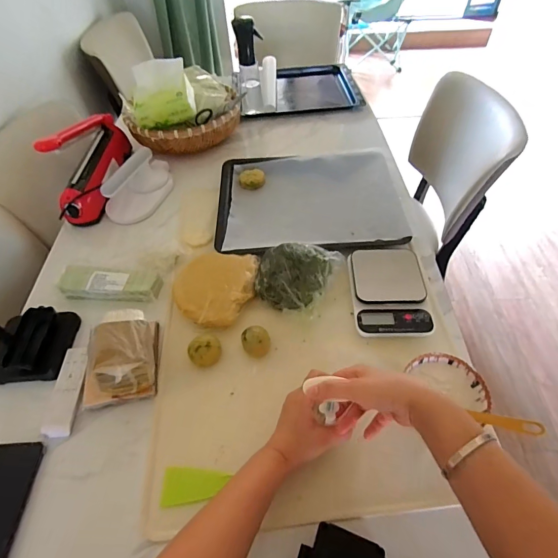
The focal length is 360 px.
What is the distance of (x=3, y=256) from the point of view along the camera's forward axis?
703 mm

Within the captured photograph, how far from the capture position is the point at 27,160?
946 mm

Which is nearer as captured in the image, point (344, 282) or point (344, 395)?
point (344, 395)

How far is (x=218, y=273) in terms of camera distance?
0.669m

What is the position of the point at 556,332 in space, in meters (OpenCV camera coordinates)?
(1.073, 0.205, 1.381)

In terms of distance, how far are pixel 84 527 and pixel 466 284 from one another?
150.7 cm

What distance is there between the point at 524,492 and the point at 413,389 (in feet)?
0.375

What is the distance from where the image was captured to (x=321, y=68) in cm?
126.7

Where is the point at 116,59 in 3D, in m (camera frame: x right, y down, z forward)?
(-0.651, -0.881, 1.457)

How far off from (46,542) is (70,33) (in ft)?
5.357

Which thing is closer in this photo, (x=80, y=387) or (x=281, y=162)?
(x=80, y=387)

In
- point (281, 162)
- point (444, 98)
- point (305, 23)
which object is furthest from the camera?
point (305, 23)

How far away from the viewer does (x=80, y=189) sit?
2.624 feet

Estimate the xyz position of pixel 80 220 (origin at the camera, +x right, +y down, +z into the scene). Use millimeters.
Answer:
(-433, -127, 795)

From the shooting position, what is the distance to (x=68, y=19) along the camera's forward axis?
135.2 cm

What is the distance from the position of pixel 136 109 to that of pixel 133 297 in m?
0.465

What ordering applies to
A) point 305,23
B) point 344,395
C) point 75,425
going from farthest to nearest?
1. point 305,23
2. point 75,425
3. point 344,395

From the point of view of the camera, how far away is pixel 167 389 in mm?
566

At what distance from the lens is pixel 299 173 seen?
2.822 feet

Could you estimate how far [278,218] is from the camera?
78.5cm

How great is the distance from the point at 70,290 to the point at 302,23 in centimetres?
148.6

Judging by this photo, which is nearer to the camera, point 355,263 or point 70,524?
point 70,524

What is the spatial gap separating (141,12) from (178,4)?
0.965ft
